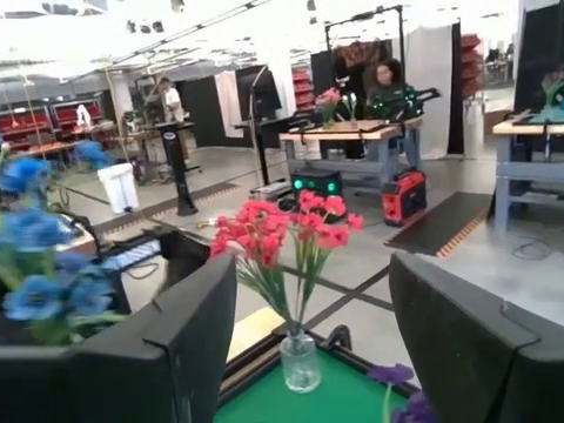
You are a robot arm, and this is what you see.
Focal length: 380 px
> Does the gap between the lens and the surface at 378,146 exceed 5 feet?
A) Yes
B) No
A
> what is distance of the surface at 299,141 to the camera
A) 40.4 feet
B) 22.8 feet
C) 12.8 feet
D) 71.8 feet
C
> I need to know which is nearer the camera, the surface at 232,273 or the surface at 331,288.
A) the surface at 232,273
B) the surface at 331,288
A
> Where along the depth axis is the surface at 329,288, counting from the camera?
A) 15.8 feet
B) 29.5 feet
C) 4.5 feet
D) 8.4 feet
D
